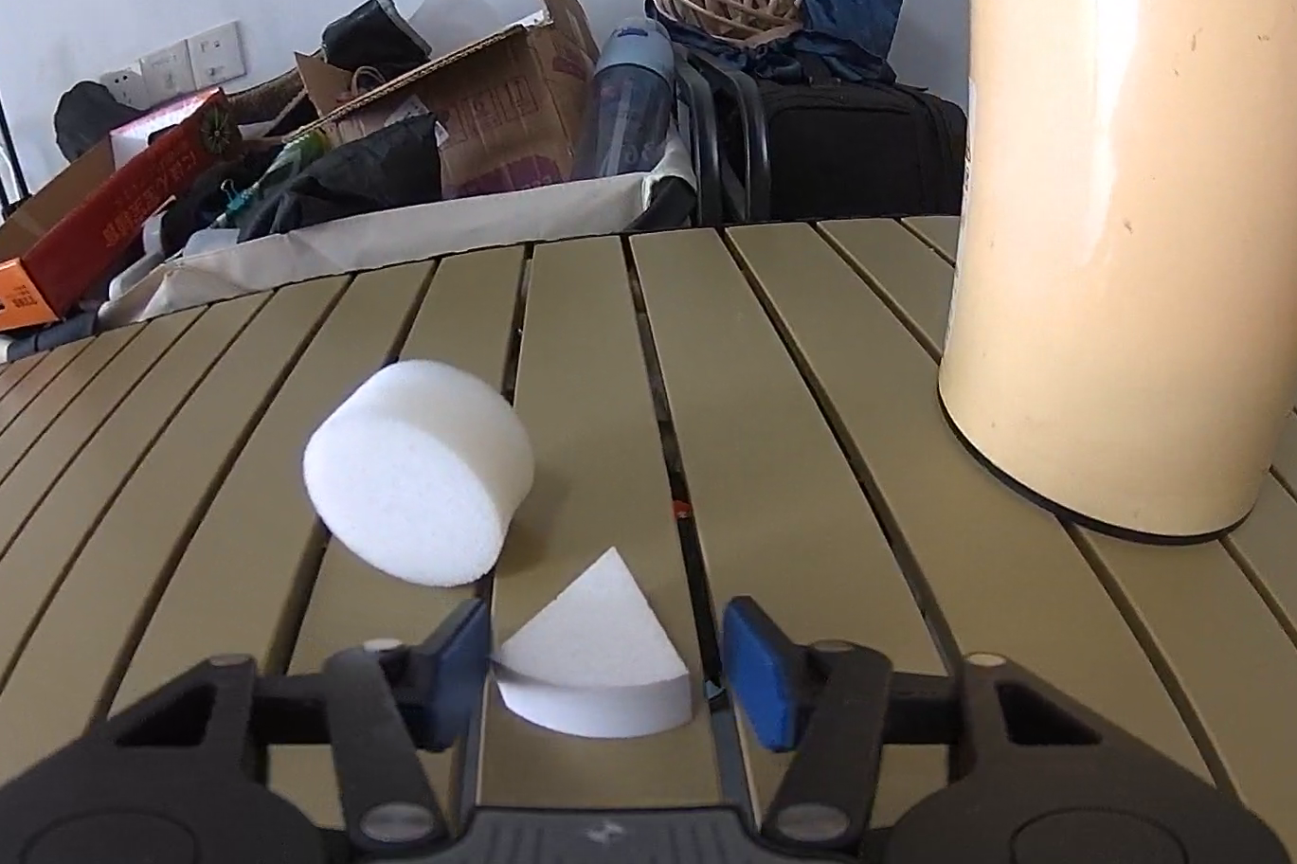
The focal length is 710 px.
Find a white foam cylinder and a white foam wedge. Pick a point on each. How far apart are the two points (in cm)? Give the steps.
White foam cylinder: at (419, 470), depth ≈ 17.6 cm
White foam wedge: at (593, 665), depth ≈ 14.6 cm
Offset across the image ≈ 6.1 cm
Depth offset = 17.6 − 14.6 = 3.0 cm
Distance = √(offset across the image² + depth offset²) = √(6.1² + 3.0²) = 6.8 cm
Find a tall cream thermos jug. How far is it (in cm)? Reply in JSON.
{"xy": [1147, 165], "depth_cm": 12.6}
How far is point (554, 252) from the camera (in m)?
0.418
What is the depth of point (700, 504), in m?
0.217
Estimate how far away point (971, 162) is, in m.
0.193
